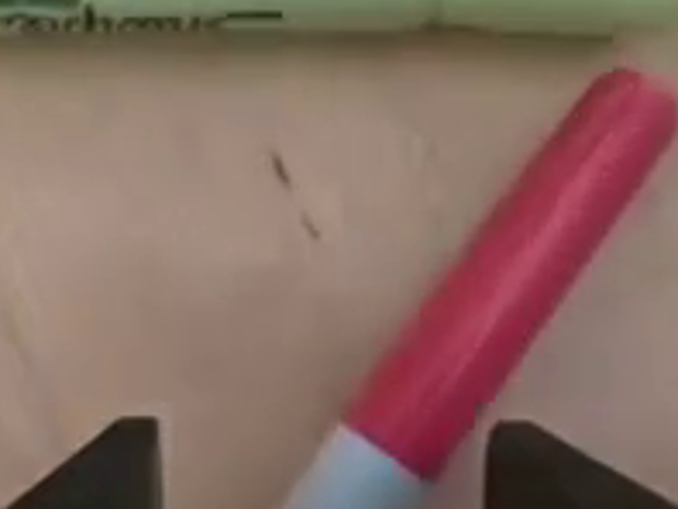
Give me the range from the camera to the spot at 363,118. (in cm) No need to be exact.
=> I'd say 13 centimeters.
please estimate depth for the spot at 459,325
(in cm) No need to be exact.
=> 12 centimeters from the camera.
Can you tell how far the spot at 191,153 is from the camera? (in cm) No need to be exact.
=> The spot at 191,153 sits about 13 centimeters away.
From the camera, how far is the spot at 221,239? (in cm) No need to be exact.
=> Looks like 13 centimeters.
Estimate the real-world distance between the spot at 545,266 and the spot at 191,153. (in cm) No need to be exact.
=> I'd say 4 centimeters.
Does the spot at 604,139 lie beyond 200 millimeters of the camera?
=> nope
